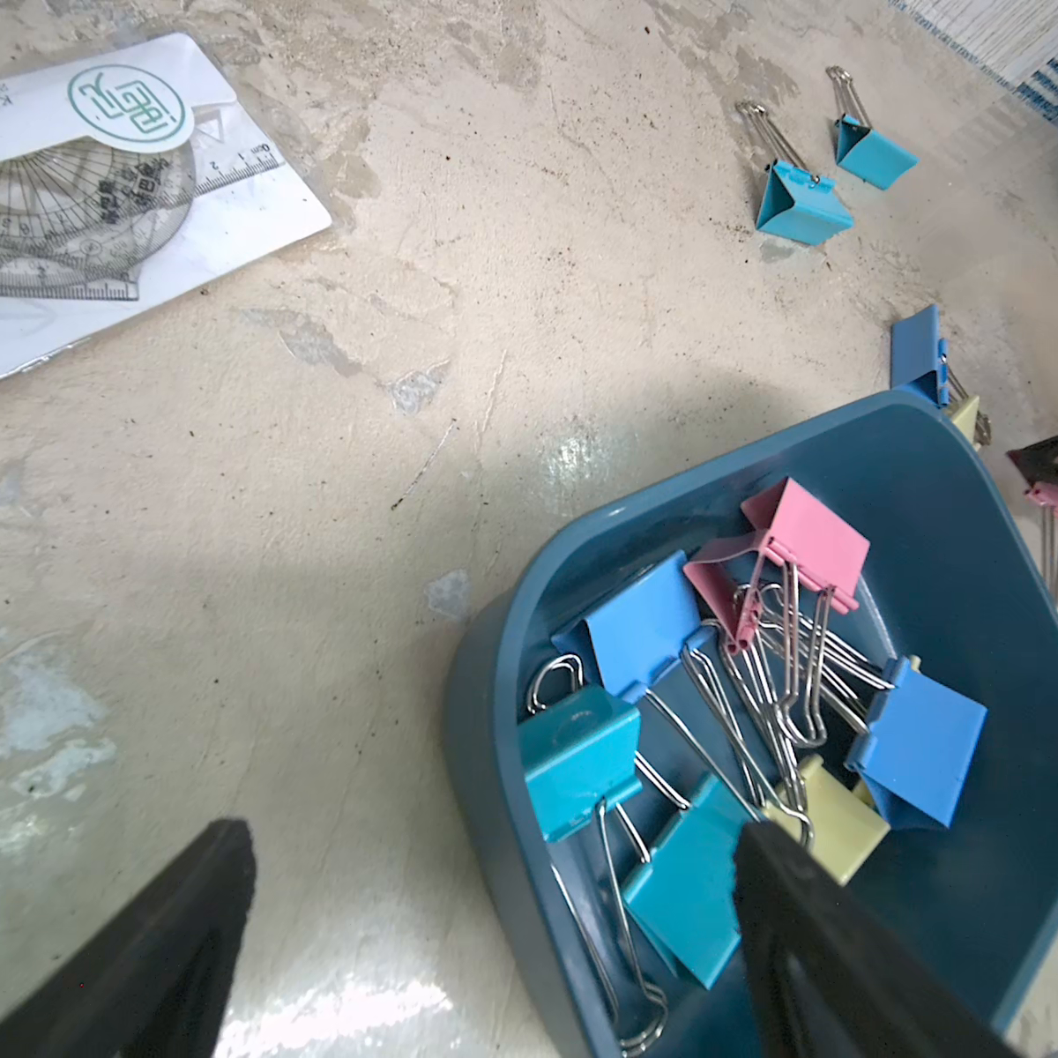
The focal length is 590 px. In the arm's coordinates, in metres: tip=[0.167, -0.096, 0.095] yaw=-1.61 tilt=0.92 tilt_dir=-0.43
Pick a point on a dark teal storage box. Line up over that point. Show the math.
Dark teal storage box: at (972, 890)
Spot straight below the gripper: (380, 810)
Error right in the picture ≈ 0.191 m
Error up in the picture ≈ -0.029 m
Picture right, in the arm's axes = (cos(yaw), sin(yaw)) = (cos(-1.61), sin(-1.61)) = (-0.039, -0.999)
Picture up, in the arm's axes = (-sin(yaw), cos(yaw)) = (0.999, -0.039)
Move = error right · picture right + error up · picture up = 0.191 · (-0.039, -0.999) + (-0.029) · (0.999, -0.039) = (-0.036, -0.190) m
New position = tip + move = (0.167, -0.096) + (-0.036, -0.190) = (0.131, -0.286) m
Distance to move = √((-0.036)² + (-0.190)²) = 0.193 m
Lined up to begin with (within 0.02 m)? 0.193 ≥ 0.02, so no
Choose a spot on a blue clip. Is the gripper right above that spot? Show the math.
Blue clip: at (912, 755)
Spot straight below the gripper: (380, 810)
Error right in the picture ≈ 0.184 m
Error up in the picture ≈ 0.011 m
Picture right, in the arm's axes = (cos(yaw), sin(yaw)) = (cos(-1.61), sin(-1.61)) = (-0.039, -0.999)
Picture up, in the arm's axes = (-sin(yaw), cos(yaw)) = (0.999, -0.039)
Move = error right · picture right + error up · picture up = 0.184 · (-0.039, -0.999) + 0.011 · (0.999, -0.039) = (0.004, -0.184) m
New position = tip + move = (0.167, -0.096) + (0.004, -0.184) = (0.171, -0.280) m
Distance to move = √(0.004² + (-0.184)²) = 0.184 m
Lined up (within 0.02 m)? 0.184 ≥ 0.02, so no
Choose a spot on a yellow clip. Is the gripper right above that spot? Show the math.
Yellow clip: at (848, 824)
Spot straight below the gripper: (380, 810)
Error right in the picture ≈ 0.166 m
Error up in the picture ≈ -0.011 m
Picture right, in the arm's axes = (cos(yaw), sin(yaw)) = (cos(-1.61), sin(-1.61)) = (-0.039, -0.999)
Picture up, in the arm's axes = (-sin(yaw), cos(yaw)) = (0.999, -0.039)
Move = error right · picture right + error up · picture up = 0.166 · (-0.039, -0.999) + (-0.011) · (0.999, -0.039) = (-0.017, -0.165) m
New position = tip + move = (0.167, -0.096) + (-0.017, -0.165) = (0.150, -0.261) m
Distance to move = √((-0.017)² + (-0.165)²) = 0.166 m
Lined up (within 0.02 m)? 0.166 ≥ 0.02, so no
